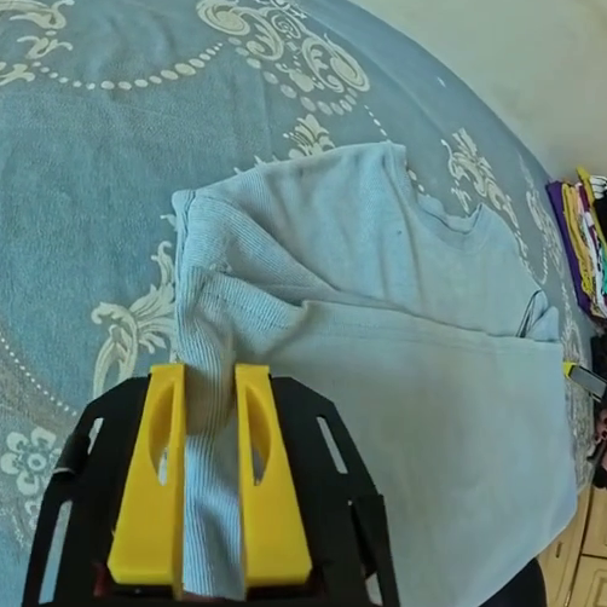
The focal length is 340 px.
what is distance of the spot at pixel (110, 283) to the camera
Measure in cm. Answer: 21.0 centimetres
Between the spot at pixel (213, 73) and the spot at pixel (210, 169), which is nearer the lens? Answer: The spot at pixel (210, 169)
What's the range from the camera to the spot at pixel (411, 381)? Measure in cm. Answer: 32.3 centimetres
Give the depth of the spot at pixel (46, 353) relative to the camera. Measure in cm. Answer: 17.0 centimetres
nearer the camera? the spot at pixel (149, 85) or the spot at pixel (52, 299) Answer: The spot at pixel (52, 299)
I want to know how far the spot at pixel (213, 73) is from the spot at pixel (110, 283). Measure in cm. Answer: 28.1 centimetres
